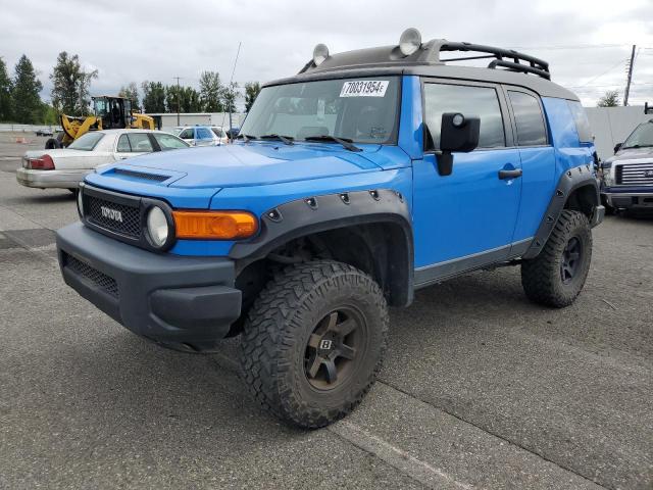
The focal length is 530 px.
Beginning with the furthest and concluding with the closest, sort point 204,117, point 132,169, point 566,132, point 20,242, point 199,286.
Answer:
point 204,117 → point 20,242 → point 566,132 → point 132,169 → point 199,286

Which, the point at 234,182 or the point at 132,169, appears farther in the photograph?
the point at 132,169

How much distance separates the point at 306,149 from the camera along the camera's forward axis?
3.20 metres

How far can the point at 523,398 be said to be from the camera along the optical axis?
10.3ft

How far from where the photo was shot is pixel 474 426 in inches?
111

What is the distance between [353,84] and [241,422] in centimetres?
222

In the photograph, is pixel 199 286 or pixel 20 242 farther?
pixel 20 242

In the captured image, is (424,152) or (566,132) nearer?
(424,152)

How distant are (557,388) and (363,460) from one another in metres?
1.47

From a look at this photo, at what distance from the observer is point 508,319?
14.8 feet

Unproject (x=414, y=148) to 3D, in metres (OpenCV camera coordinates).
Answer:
(0.53, -0.58, 3.17)

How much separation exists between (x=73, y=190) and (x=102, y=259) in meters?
9.89

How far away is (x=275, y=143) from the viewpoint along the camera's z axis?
357 centimetres

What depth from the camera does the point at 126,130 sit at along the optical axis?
11.3 m

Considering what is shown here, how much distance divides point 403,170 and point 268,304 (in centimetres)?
114

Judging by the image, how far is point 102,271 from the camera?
2609mm

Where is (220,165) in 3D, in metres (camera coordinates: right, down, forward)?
(-0.55, -0.41, 2.74)

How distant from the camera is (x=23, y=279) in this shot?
5.46 meters

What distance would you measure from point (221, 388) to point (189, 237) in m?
1.20

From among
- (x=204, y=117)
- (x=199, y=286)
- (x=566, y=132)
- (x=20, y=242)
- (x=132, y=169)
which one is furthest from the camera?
(x=204, y=117)

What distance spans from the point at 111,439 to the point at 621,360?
3.33 metres

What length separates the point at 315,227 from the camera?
102 inches

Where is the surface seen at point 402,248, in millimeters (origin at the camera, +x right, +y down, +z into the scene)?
(446, 21, 3082)
